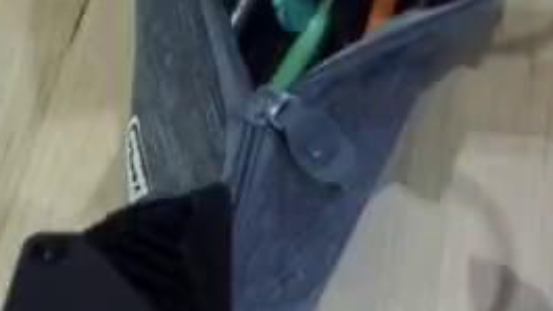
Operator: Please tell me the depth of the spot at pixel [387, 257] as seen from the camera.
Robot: 31.8 centimeters
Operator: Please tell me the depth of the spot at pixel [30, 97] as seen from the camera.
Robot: 34.0 centimeters
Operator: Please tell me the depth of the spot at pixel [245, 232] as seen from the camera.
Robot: 24.2 centimeters
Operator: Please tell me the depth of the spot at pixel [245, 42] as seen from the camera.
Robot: 32.2 centimeters
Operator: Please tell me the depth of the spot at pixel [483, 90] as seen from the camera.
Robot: 34.8 centimeters
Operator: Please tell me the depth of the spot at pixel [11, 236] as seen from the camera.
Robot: 31.6 centimeters
